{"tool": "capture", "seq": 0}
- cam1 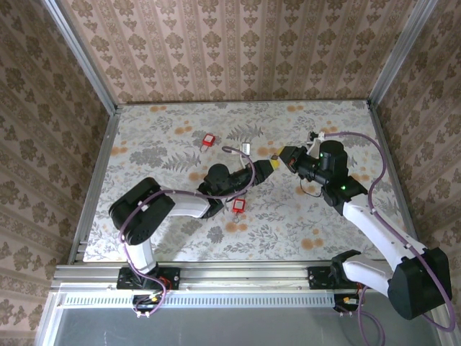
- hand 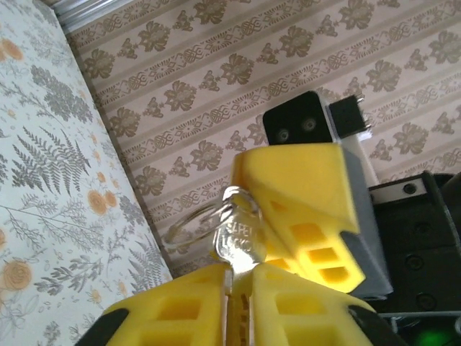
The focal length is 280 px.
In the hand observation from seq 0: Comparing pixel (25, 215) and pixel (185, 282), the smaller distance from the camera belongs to pixel (185, 282).
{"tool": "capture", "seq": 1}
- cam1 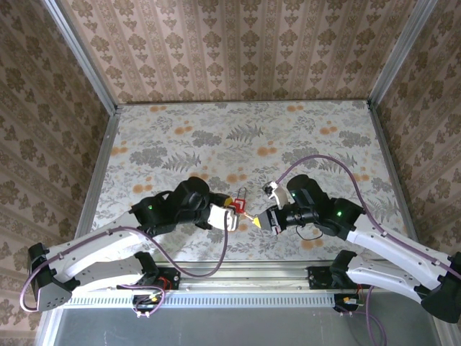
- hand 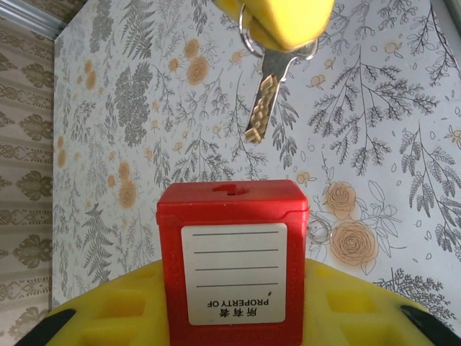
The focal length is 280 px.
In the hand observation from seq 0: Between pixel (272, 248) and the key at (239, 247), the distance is twenty millimetres.
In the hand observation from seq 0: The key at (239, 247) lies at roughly eighty-two millimetres from the camera.
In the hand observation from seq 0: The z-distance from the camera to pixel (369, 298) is one hundred nine millimetres.
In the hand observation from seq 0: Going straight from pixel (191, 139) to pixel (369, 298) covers five hundred thirty-four millimetres.
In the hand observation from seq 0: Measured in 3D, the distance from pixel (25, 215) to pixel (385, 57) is six hundred sixty-nine millimetres.
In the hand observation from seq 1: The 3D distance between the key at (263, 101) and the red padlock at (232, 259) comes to fifty-two millimetres.
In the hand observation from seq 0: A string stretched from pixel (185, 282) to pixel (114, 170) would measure four hundred ninety-five millimetres.
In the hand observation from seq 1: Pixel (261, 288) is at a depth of seventy-three millimetres.
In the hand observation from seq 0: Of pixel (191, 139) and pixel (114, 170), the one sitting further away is pixel (191, 139).
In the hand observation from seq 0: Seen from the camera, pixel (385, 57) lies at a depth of five hundred seventy-seven millimetres.
